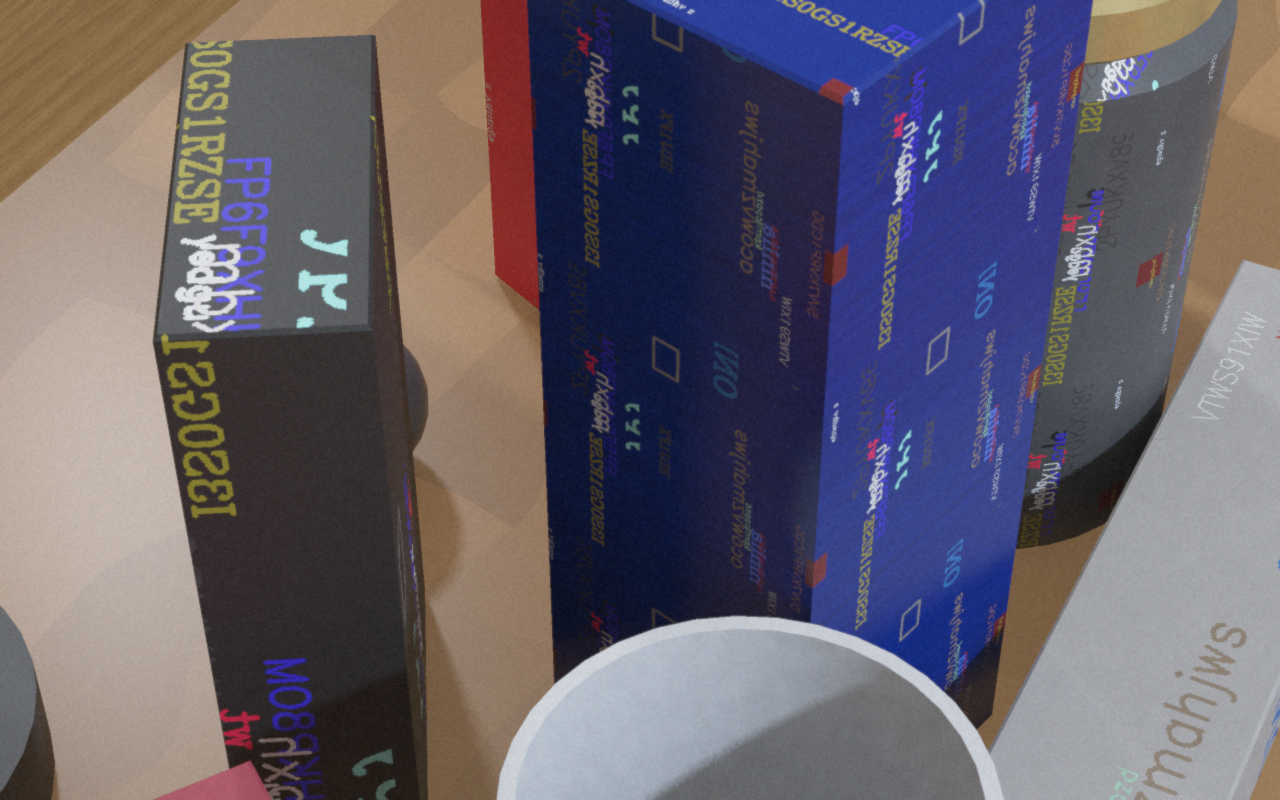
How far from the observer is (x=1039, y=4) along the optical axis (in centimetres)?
40.3

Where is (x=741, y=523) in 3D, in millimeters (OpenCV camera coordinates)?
(18, 22, 442)

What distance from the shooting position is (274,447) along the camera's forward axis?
42.0 centimetres

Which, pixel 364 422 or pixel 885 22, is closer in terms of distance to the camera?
pixel 885 22

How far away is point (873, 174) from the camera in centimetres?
38.5

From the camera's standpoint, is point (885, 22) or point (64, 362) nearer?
point (885, 22)

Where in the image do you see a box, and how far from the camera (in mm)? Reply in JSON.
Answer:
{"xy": [295, 416], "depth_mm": 416}

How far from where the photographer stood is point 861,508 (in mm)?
438

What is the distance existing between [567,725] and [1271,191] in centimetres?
33.1

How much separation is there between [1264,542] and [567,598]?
152 mm

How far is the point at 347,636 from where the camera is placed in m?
0.453

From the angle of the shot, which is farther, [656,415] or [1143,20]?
[1143,20]

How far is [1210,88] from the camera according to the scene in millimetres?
505

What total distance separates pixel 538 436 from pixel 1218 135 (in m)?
0.227

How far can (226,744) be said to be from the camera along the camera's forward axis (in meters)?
0.470

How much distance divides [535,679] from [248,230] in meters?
0.163

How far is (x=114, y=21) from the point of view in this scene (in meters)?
2.094

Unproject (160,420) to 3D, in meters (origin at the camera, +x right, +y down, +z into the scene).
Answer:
(-0.119, 0.005, 0.614)
